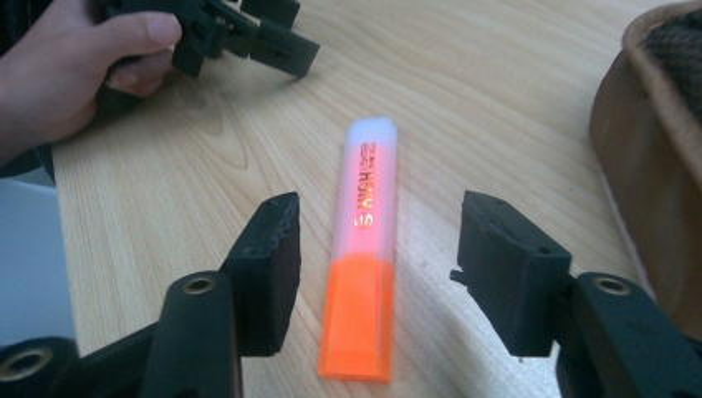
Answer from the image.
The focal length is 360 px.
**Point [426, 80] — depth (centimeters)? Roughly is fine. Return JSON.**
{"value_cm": 21}

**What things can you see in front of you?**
I can see an orange highlighter on a wood-grain surface, a brown container-like object at the right, and a hand with a black device at the upper left.

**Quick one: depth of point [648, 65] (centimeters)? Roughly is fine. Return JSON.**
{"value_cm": 13}

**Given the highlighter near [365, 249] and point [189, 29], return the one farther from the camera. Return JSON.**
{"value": "point [189, 29]"}

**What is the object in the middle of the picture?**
An orange highlighter

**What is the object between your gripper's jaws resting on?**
It is lying on a light wood-grain surface.

